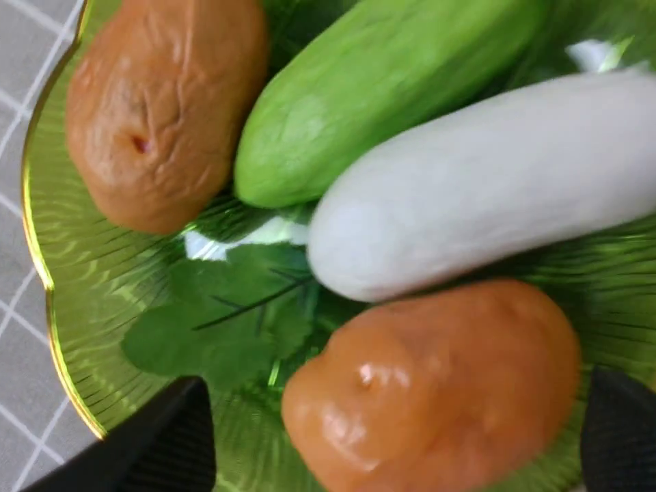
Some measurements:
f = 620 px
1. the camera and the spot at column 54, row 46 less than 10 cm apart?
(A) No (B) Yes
(A) No
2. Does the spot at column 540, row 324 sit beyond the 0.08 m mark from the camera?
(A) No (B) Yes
(B) Yes
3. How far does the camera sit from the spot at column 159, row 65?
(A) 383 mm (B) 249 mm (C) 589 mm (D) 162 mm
(D) 162 mm
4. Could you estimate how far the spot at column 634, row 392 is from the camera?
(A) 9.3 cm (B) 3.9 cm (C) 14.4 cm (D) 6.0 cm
(A) 9.3 cm
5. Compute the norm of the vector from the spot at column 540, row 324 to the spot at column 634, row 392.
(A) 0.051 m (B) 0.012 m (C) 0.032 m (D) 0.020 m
(A) 0.051 m
